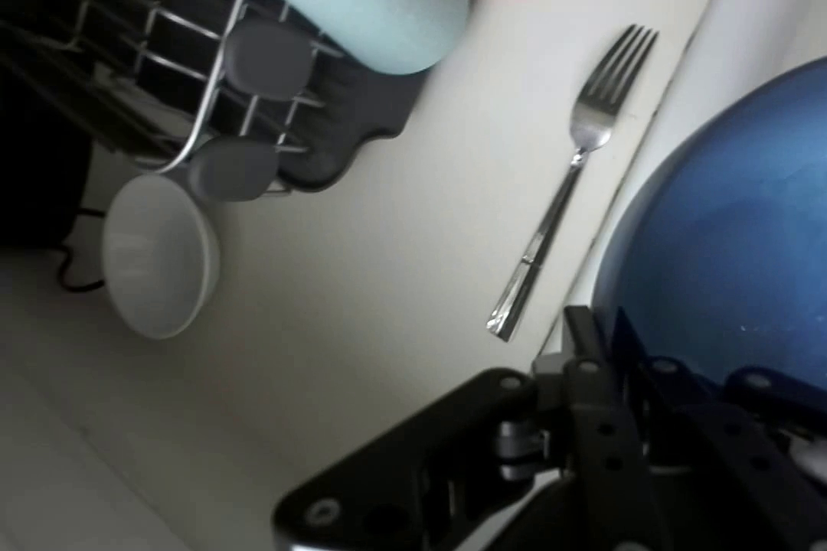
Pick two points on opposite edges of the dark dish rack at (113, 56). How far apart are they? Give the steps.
True size ≈ 23.3 cm
Edges: (43, 97), (416, 97)
Size in the image = 416 − 43 = 373 px
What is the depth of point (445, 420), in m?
0.107
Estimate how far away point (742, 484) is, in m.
0.084
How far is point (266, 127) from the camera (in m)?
0.368
